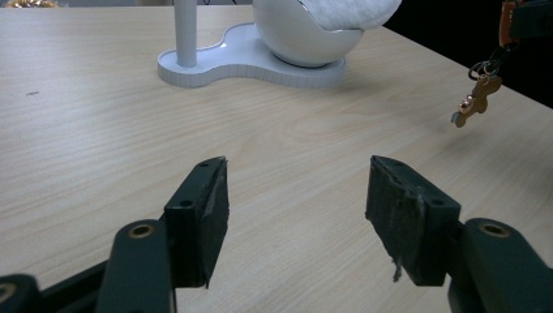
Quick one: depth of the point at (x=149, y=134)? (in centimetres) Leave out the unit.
22.5
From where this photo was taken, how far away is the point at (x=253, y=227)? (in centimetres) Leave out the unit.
18.1
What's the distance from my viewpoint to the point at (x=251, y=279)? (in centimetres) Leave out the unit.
15.6
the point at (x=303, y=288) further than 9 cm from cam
Yes
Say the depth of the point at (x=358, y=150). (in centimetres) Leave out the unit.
26.5
